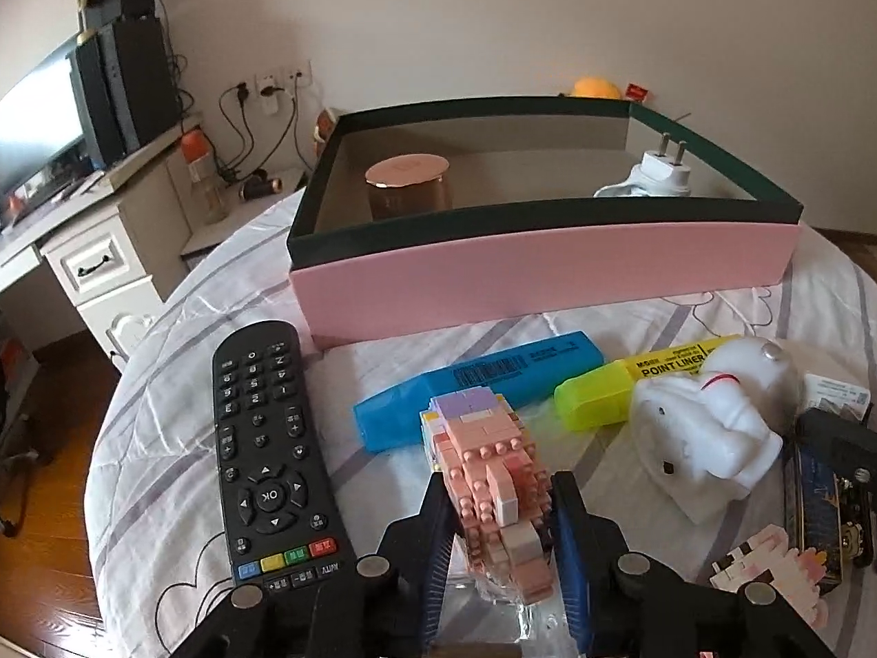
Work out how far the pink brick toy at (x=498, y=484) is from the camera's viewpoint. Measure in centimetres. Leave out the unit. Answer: 8.8
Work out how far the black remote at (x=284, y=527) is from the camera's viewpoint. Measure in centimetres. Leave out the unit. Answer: 11.7
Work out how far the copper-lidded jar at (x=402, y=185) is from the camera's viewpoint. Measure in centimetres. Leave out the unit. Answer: 18.9
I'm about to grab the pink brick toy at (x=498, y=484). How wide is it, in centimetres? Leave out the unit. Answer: 2.3
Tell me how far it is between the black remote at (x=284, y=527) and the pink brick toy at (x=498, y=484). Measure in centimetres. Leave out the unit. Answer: 7.8
